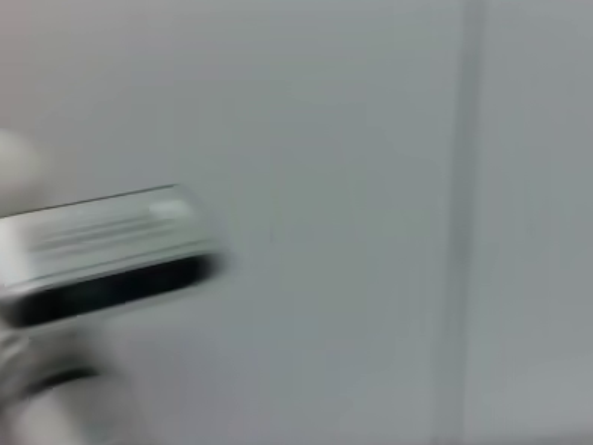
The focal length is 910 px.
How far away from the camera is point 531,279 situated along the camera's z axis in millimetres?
689

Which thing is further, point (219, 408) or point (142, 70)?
point (219, 408)

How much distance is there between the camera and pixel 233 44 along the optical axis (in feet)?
2.05

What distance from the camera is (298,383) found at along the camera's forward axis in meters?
0.72

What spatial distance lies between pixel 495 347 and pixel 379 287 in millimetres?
108

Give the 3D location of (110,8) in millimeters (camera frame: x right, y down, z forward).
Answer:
(-121, -141, 617)

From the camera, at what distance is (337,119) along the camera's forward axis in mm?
642

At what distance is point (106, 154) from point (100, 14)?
0.317 feet

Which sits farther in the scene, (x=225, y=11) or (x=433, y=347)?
(x=433, y=347)

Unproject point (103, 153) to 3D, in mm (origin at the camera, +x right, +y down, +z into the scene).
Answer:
(-134, -49, 655)

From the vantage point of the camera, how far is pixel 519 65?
625 millimetres

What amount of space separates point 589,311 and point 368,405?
7.46 inches

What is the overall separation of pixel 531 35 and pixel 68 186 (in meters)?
0.34

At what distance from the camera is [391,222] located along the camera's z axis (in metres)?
0.67

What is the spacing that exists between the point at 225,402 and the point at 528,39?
360mm

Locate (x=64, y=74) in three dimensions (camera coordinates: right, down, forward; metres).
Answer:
(-0.155, -0.100, 0.635)

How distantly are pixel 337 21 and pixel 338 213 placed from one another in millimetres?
139

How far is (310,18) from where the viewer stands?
0.62 m

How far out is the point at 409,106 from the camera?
638mm

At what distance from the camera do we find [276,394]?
726 millimetres
